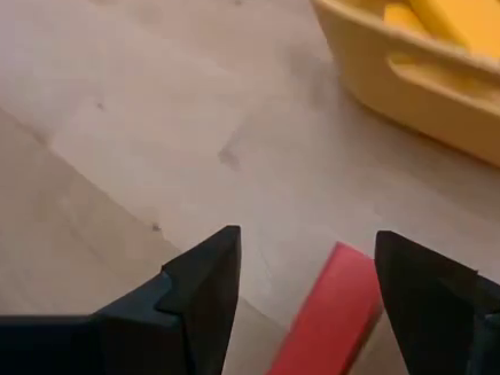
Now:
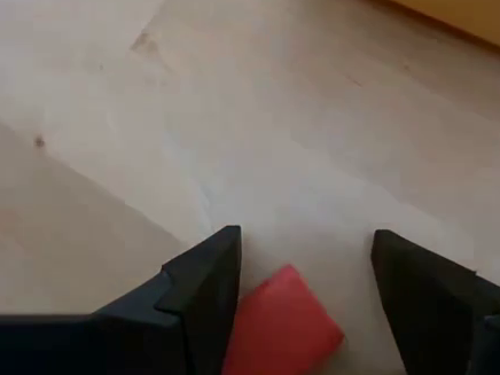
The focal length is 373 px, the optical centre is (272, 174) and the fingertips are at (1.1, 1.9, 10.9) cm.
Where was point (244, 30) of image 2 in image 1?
[299, 146]
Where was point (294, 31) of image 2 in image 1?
[334, 146]
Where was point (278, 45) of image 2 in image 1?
[322, 157]
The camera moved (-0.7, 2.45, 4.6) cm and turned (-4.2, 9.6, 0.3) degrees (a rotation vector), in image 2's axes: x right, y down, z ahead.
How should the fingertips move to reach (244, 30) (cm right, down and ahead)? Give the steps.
In image 1: (299, 146)
Lens distortion: small
Corrected for the turn = (299, 146) rotated by (4.2, -9.6, -0.3) degrees = (236, 118)
Disparity in y = 118 - 30 = 88 px
Pixels from centre = 118 - 174 = -56 px
Depth = (focal length · move down - pixels from centre · move ahead) / disparity = (373 · 2.45 - (-56) · 4.6) / 88 = (913.85 - (-257.6)) / 88 = 1171.45 / 88 = 13.3 cm
Right of the camera = (x - centre x) · depth / focal length = (244 - 272) · 13.3 / 373 = -1.0 cm
Down from the camera = (y - centre y) · depth / focal length = (30 - 174) · 13.3 / 373 = -5.1 cm
From the fingertips = (right, down, depth) - fingertips = (-1.0, -5.1, 13.3) - (1.1, 1.9, 10.9) = (-2.1, -7.0, 2.4) cm
Would closing now pinch that exact spot? no
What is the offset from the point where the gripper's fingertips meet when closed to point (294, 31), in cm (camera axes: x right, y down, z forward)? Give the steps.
In image 1: (334, 146)
Lens distortion: small
Corrected for the turn = (334, 146) rotated by (4.2, -9.6, -0.3) degrees = (271, 119)
Disparity in y = 119 - 31 = 88 px
Pixels from centre = 119 - 174 = -55 px
Depth = (focal length · move down - pixels from centre · move ahead) / disparity = (373 · 2.45 - (-55) · 4.6) / 88 = (913.85 - (-253)) / 88 = 1166.85 / 88 = 13.3 cm
Right of the camera = (x - centre x) · depth / focal length = (294 - 272) · 13.3 / 373 = 0.8 cm
Down from the camera = (y - centre y) · depth / focal length = (31 - 174) · 13.3 / 373 = -5.1 cm
From the fingertips = (right, down, depth) - fingertips = (0.8, -5.1, 13.3) - (1.1, 1.9, 10.9) = (-0.3, -7.0, 2.4) cm
Would closing now pinch that exact spot? no
